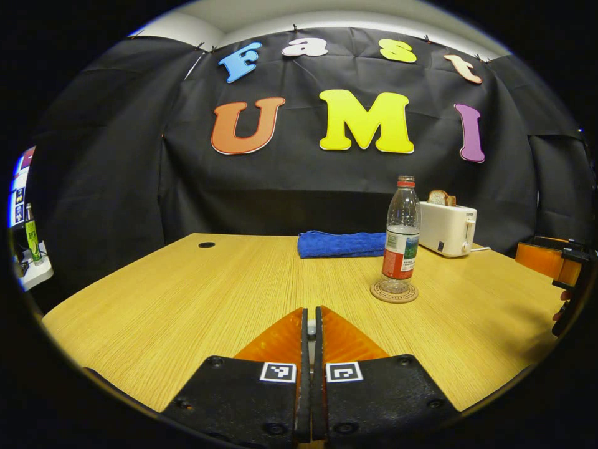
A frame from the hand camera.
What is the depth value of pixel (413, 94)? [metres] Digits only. 0.541
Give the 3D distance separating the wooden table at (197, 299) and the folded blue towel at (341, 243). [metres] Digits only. 0.398
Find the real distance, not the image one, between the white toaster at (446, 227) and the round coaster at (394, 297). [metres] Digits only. 0.318
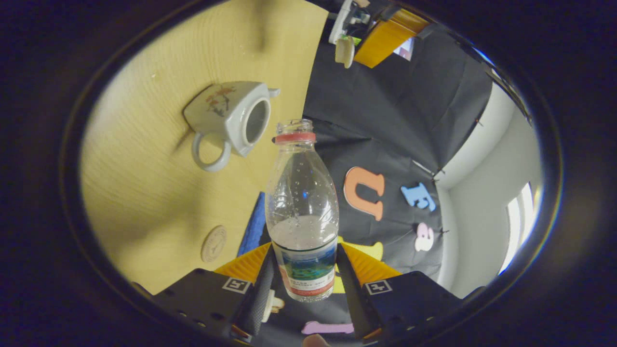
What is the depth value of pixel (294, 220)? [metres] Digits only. 0.100
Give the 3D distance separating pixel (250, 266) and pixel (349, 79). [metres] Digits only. 1.076
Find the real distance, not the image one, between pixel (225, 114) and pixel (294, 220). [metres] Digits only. 0.085
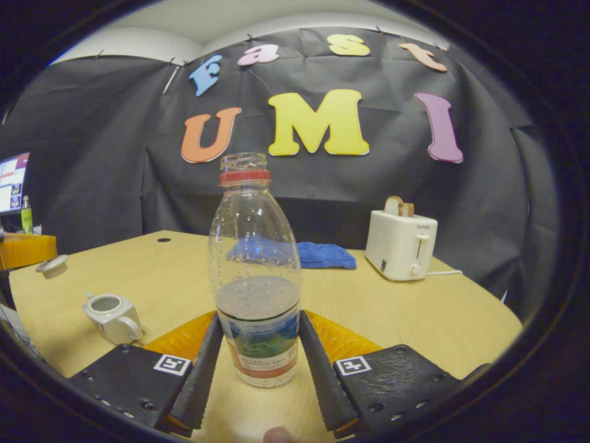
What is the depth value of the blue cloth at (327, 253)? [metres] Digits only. 0.554
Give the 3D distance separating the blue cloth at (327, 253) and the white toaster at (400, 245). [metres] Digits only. 0.224
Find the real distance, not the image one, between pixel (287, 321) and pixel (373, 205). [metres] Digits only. 0.561
